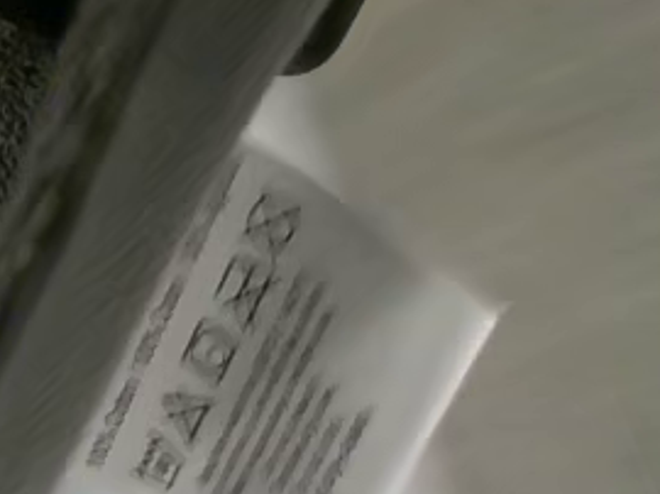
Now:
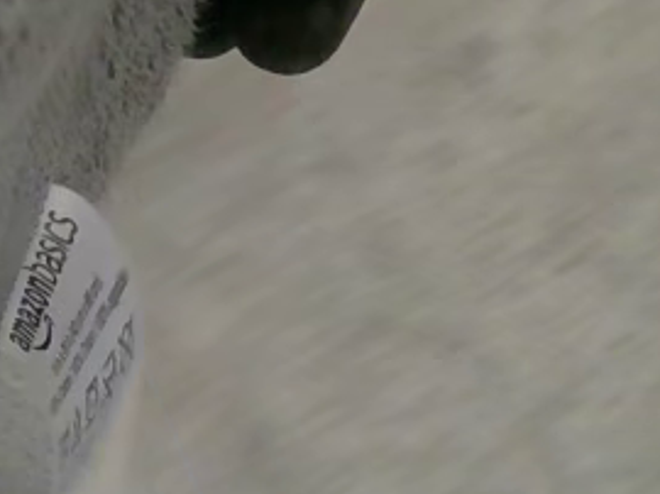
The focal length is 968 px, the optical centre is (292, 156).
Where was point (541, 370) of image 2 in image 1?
out of view
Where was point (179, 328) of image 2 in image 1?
[596, 303]
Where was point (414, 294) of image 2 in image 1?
out of view
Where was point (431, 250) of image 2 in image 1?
out of view
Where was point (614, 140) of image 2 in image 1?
out of view
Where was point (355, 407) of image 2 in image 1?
out of view
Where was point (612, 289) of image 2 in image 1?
out of view
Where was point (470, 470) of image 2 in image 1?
out of view
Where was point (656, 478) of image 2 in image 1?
out of view
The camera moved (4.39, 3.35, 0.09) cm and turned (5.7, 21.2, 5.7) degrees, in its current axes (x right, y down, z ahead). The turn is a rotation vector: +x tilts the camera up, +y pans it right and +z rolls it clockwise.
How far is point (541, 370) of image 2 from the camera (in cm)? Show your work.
In image 1: out of view, so can't triangulate
Estimated depth ≈ 54.8 cm
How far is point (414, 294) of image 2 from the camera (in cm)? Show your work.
In image 1: out of view, so can't triangulate
Estimated depth ≈ 57.1 cm
